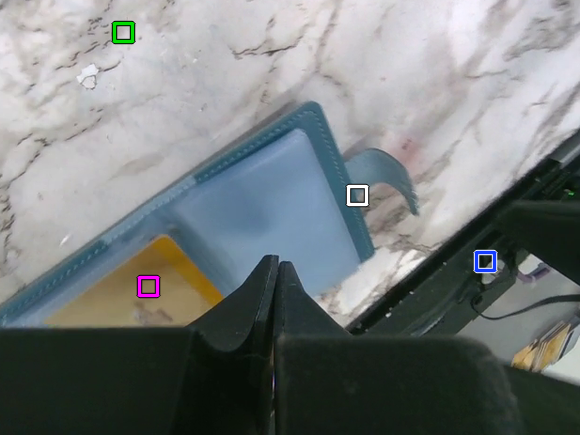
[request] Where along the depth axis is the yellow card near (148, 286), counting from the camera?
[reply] 14.7 cm
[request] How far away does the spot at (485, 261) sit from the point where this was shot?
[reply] 31.9 cm
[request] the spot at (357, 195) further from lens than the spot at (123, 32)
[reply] yes
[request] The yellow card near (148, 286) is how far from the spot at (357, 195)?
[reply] 11.0 cm
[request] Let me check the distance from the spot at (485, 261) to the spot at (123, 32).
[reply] 31.7 cm
